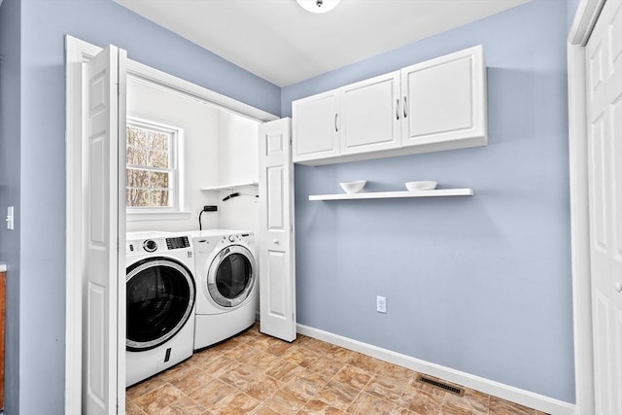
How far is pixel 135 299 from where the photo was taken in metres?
2.13

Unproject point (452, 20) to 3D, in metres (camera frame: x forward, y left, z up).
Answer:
(2.07, -0.98, 1.29)

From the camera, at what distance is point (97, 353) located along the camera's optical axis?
1520 millimetres

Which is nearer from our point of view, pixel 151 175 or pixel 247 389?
pixel 247 389

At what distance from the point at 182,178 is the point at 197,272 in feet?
4.61

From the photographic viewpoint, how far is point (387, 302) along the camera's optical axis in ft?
7.97

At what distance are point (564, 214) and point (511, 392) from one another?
45.8 inches

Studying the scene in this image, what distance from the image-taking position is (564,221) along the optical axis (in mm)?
1762

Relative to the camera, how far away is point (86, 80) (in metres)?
1.64

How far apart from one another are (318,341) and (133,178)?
256 centimetres

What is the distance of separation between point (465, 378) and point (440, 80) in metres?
2.01

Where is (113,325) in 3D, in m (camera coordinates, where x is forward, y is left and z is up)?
(1.41, 0.93, -0.56)

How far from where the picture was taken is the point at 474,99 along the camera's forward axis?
1.80 metres

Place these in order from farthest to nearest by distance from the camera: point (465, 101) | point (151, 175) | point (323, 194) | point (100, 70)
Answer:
point (151, 175) → point (323, 194) → point (465, 101) → point (100, 70)

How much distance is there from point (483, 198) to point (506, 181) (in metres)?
0.17

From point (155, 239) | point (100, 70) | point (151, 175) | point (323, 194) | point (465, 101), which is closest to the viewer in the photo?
point (100, 70)

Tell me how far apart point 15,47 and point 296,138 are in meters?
1.79

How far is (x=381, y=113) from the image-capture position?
2154mm

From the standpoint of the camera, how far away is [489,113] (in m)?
1.97

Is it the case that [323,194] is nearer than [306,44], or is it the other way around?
[306,44]

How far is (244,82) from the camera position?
2.74 meters

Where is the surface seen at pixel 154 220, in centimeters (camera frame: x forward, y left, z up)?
(317, 166, -13)

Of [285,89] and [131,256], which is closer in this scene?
[131,256]
